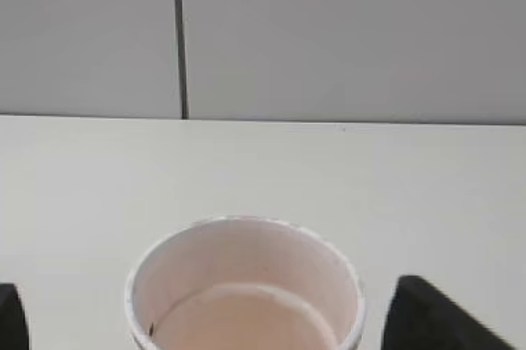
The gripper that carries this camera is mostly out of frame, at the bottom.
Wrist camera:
Q1. What is the distance between the camera and the cup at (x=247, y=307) (m)?
A1. 0.238

Q2. What side-to-side motion aligns the claw with the cup (m)? Use signs: + is right.
A2. 0.015

